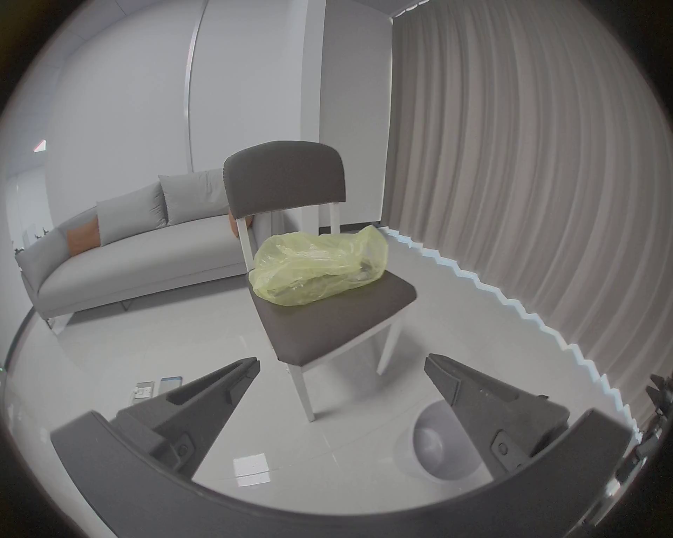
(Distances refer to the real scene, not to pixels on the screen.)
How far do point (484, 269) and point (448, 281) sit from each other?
326 mm

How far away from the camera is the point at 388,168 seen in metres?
1.944

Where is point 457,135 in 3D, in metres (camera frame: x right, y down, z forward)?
(1.012, -1.132, 1.116)

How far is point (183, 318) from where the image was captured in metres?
0.861

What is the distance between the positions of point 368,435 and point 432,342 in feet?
1.757

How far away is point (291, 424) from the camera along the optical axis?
19.53 inches

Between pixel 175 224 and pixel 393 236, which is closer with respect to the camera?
pixel 175 224

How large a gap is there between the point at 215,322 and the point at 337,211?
87.3cm

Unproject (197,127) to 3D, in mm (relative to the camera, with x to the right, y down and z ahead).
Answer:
(-1167, -1198, 1027)

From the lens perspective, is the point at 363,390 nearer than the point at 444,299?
Yes

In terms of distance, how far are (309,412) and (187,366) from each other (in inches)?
24.23

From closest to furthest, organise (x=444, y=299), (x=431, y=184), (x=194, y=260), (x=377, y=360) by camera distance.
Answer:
(x=377, y=360) < (x=194, y=260) < (x=444, y=299) < (x=431, y=184)

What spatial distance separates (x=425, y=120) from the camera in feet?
4.335

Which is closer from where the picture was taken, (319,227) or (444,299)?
(444,299)

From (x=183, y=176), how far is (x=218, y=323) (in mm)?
1126

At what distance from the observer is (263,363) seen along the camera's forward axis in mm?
708

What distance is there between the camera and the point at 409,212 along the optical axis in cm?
181.3

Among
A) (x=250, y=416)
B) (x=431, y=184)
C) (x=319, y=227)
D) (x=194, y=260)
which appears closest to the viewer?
(x=250, y=416)

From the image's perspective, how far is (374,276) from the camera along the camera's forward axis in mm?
450

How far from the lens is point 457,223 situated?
1363 millimetres

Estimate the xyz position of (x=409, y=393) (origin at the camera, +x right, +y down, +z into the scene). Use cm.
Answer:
(28.6, 48.3, 59.7)

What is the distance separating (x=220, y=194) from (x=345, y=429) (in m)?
1.569

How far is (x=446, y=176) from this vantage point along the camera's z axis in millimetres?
1330
